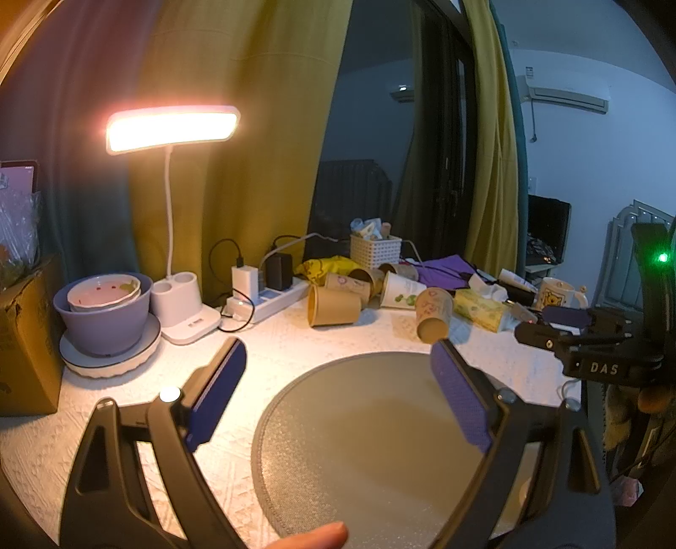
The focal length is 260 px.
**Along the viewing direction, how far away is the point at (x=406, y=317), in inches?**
That's 18.7 in.

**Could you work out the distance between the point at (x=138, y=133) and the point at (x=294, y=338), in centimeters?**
The distance is about 34.3 cm.

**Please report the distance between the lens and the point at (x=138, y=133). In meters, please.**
About 0.168 m from the camera.

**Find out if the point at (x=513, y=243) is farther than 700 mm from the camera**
Yes

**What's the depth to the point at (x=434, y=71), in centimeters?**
Depth: 96.6 cm.

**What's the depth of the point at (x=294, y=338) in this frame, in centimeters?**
It's roughly 38.3 cm from the lens.

